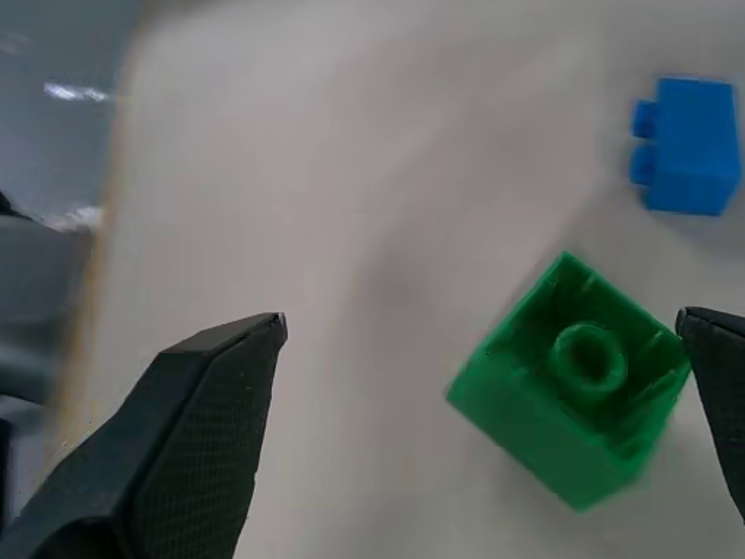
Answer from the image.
longest extent of the blue block at x=690, y=146 (inches): 1.3
more distant of the blue block at x=690, y=146 / the green block at x=576, y=378: blue block
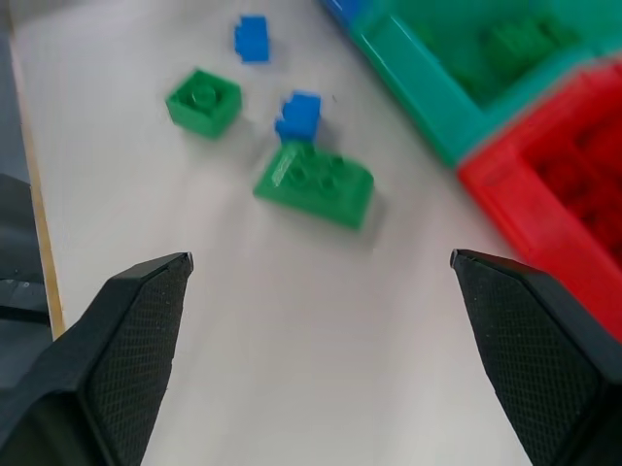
longest extent of the long green block at x=315, y=182 (inches): 2.3
